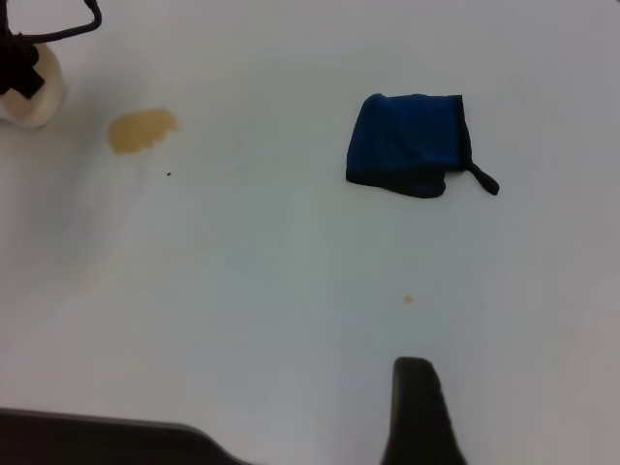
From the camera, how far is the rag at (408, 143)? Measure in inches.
24 in
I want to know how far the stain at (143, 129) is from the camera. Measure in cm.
62 cm
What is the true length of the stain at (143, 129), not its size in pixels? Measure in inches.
3 in
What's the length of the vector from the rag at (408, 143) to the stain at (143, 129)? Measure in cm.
28 cm
